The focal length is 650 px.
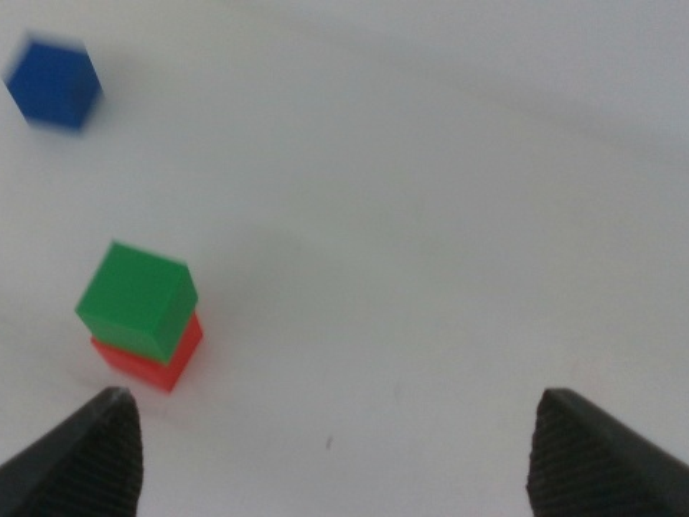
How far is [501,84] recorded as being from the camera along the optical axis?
594 mm

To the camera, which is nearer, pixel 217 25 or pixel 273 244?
pixel 273 244

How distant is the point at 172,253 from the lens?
1.654 feet

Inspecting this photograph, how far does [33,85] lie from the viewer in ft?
1.65

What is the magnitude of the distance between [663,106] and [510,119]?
0.12 m

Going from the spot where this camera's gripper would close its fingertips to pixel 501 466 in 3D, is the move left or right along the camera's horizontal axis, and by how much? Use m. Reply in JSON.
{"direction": "right", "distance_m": 0.107}

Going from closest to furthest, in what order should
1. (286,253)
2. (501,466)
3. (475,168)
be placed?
1. (501,466)
2. (286,253)
3. (475,168)

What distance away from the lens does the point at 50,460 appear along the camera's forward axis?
0.08m

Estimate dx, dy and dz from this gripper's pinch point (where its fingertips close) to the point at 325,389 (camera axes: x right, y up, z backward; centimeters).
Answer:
(-1.3, -6.3, -34.6)

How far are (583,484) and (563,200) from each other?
19.18 inches

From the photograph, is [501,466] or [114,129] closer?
[501,466]

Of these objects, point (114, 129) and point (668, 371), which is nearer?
point (668, 371)

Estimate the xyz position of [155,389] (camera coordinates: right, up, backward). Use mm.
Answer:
(-134, -93, -455)

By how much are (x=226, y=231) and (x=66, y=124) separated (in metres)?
0.17

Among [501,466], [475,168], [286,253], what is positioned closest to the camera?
[501,466]

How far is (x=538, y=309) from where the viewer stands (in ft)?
1.66

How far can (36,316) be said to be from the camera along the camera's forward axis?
1.561 feet

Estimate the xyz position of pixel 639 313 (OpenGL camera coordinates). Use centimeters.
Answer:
(22.5, -4.2, -51.4)

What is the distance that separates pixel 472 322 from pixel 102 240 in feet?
0.97

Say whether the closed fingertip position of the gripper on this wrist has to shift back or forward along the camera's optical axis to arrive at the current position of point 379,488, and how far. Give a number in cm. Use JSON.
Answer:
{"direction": "forward", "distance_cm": 31.7}

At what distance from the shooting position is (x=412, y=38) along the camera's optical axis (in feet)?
1.96

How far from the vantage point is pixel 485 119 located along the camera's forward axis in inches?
22.94

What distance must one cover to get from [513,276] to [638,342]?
0.10 m

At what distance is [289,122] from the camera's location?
22.34 inches

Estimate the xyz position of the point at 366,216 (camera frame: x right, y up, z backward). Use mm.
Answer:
(18, 35, -533)

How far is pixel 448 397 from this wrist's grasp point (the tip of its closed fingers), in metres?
0.36

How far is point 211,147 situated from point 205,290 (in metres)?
0.13
